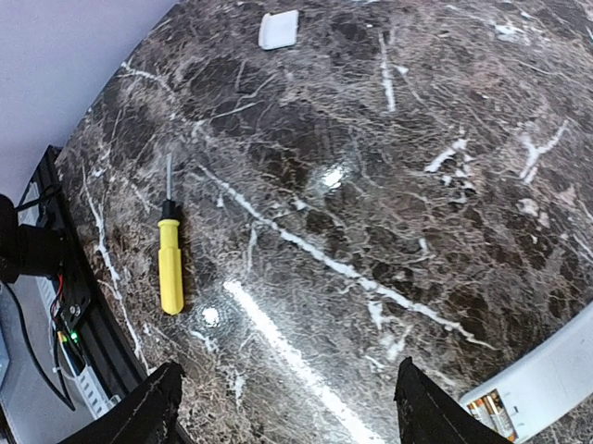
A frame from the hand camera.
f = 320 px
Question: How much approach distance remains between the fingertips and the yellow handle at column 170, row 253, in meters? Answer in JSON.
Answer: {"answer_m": 0.158}

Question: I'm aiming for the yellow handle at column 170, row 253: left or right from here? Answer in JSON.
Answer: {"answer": "left"}

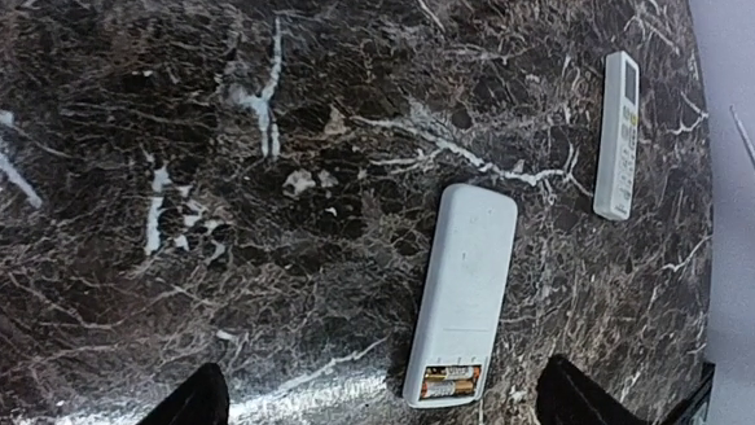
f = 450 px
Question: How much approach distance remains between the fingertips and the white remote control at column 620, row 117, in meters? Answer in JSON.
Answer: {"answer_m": 0.260}

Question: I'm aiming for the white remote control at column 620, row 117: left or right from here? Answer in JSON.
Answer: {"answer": "right"}

